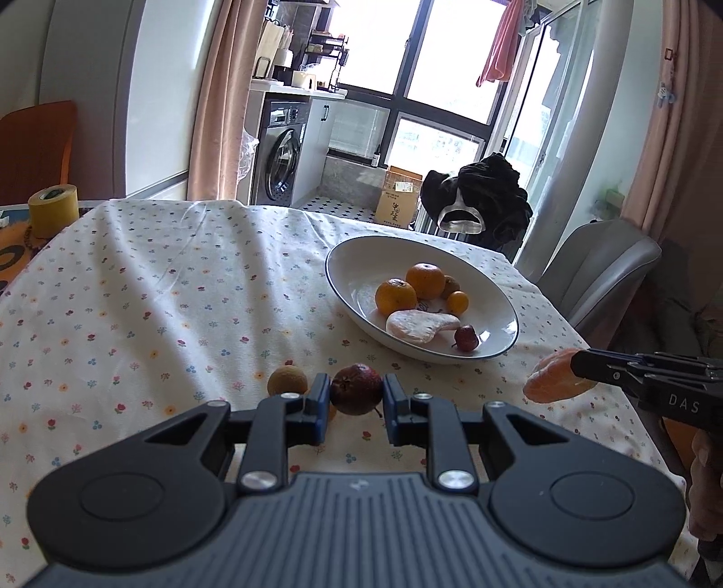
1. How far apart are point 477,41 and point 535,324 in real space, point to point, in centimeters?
270.2 centimeters
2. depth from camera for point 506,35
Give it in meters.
1.419 meters
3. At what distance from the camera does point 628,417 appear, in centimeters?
28.8 centimeters
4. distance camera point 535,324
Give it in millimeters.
403 millimeters
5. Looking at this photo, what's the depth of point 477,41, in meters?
1.947 meters
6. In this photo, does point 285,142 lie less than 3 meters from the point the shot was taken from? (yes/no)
yes
